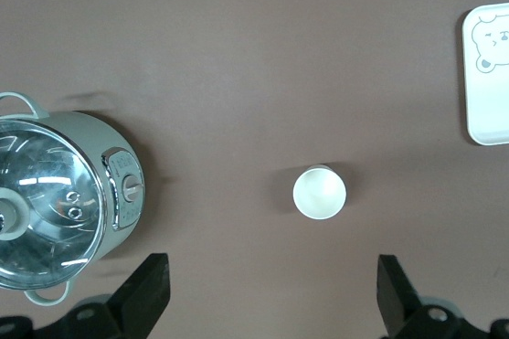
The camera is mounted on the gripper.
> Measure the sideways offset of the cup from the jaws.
Right: 49 millimetres
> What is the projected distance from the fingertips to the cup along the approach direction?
386 millimetres
